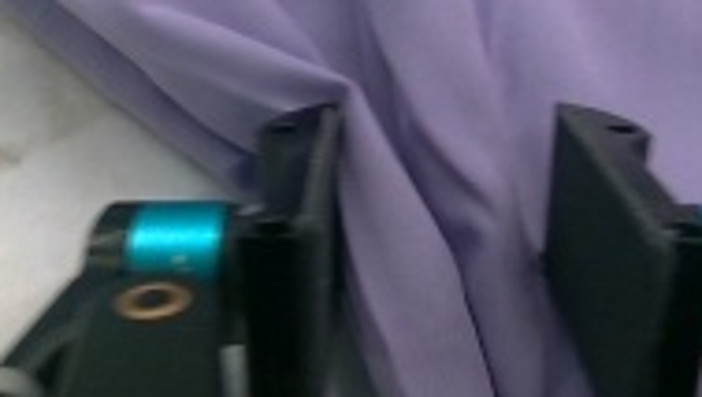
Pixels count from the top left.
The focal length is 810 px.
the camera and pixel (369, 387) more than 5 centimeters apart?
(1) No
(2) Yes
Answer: 2
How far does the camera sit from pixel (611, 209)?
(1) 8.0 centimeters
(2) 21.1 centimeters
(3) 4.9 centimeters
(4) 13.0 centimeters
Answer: 1
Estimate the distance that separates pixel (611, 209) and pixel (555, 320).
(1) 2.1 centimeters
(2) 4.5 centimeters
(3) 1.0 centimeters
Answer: 1
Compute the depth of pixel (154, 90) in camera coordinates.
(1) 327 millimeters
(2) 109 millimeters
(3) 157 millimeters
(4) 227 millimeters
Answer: 2
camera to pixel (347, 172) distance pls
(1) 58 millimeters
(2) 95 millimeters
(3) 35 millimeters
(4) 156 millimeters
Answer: 2
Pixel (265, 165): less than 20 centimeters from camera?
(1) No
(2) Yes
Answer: 2
